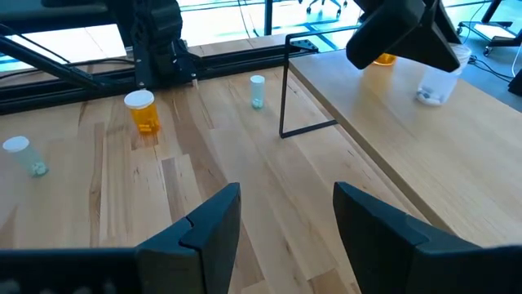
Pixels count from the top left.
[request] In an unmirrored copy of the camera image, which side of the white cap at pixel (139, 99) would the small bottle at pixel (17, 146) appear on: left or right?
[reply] Left
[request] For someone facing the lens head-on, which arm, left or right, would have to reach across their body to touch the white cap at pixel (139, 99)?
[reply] Left
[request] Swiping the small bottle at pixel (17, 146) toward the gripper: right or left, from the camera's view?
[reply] Right
